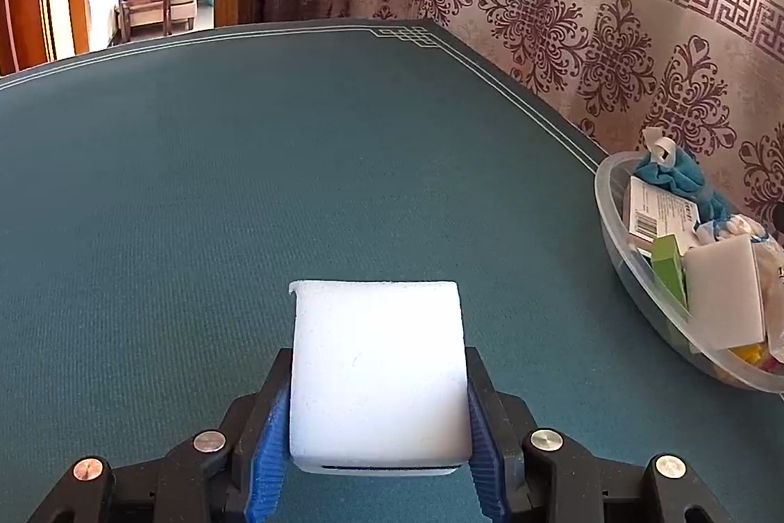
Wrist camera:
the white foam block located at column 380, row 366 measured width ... 1.7 in
